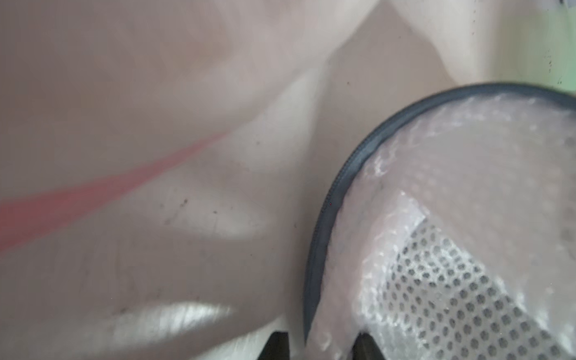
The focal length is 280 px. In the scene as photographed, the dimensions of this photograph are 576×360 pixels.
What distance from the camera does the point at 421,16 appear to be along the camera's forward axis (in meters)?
0.10

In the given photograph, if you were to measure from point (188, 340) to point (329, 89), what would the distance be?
0.09 meters

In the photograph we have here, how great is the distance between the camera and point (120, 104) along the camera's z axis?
0.206 feet

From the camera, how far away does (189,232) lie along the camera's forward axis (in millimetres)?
78

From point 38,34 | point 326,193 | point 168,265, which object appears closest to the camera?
point 38,34

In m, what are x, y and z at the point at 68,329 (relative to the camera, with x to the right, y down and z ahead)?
(-0.050, 0.032, 0.068)

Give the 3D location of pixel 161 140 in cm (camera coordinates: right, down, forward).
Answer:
(-2.9, -0.8, 6.9)

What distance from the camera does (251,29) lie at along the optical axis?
0.240ft

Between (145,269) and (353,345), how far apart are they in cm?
6.4

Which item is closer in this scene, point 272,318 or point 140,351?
point 140,351

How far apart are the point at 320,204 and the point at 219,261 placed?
0.130 feet

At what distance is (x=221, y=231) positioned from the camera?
0.272 ft

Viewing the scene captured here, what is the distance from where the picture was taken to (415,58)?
0.11 meters

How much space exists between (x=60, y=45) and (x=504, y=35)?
20.1 cm

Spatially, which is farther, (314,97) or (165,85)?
(314,97)

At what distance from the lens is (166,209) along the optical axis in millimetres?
73

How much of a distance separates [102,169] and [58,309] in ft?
0.10

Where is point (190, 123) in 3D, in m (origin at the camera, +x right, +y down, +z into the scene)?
(-0.023, -0.013, 0.071)

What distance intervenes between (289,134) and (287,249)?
0.04 m

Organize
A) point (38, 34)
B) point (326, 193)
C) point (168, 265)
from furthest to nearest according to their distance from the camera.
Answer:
point (326, 193)
point (168, 265)
point (38, 34)

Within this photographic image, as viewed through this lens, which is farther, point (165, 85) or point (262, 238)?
point (262, 238)

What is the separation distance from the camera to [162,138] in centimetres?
6.9

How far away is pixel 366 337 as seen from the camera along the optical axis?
0.08 metres
